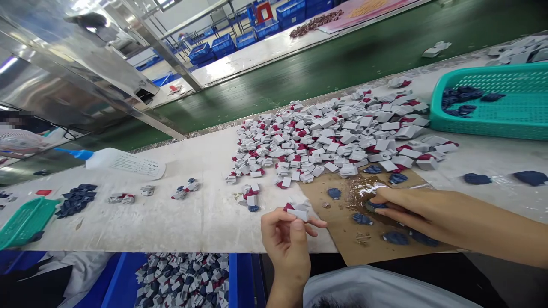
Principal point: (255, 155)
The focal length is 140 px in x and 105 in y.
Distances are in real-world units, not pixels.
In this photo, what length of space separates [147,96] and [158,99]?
233mm

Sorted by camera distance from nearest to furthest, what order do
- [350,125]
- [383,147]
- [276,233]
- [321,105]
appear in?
[276,233]
[383,147]
[350,125]
[321,105]

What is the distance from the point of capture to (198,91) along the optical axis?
0.714 metres

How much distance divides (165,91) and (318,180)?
3.887 ft

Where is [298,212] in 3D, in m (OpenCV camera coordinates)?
(0.052, 0.091, 0.163)

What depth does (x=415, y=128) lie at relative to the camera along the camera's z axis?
0.748 ft

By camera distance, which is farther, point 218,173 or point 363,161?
point 218,173

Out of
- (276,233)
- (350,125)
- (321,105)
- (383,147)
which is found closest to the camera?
(276,233)

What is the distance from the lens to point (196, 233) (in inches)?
11.19

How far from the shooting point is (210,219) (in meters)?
0.291

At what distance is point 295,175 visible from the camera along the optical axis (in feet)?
0.875

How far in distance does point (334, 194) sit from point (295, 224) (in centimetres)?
11.5

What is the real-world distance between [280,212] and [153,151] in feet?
1.875

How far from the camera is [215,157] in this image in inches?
15.43

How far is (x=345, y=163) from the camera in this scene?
0.233 m

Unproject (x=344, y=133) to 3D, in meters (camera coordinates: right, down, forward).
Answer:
(0.171, -0.058, 0.259)

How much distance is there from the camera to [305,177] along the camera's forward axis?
0.820 feet

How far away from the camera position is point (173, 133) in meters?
0.444

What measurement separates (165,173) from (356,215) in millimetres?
488

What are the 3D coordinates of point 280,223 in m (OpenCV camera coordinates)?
(0.035, 0.124, 0.187)

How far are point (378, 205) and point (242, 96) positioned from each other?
515.9cm

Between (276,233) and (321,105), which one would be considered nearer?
(276,233)
